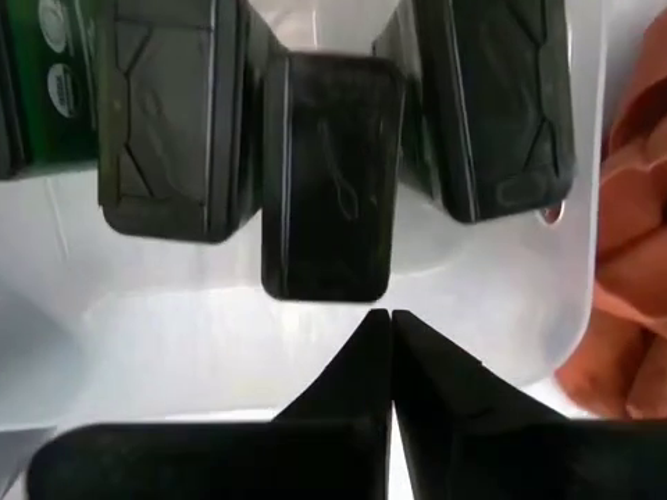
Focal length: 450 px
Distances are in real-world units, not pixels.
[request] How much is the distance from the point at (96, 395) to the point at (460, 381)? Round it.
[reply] ~21 cm
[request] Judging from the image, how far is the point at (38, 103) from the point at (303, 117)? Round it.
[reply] ~7 cm
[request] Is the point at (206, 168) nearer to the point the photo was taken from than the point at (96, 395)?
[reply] yes
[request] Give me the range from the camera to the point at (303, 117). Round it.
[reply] ~10 cm
